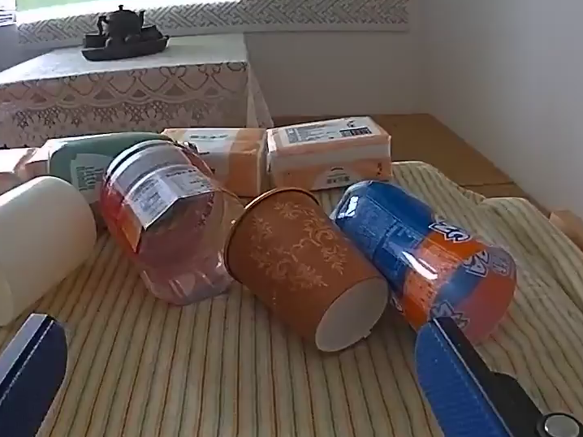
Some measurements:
> I'm wondering whether the orange cup at (287, 253) is less wide than 26 mm. (Y/N)
N.
> Length of the orange cup at (287, 253)? (in mm)
103 mm.
> Find the distance between the orange cup at (287, 253) and the cream white cup at (22, 242). (in mm)
162 mm.
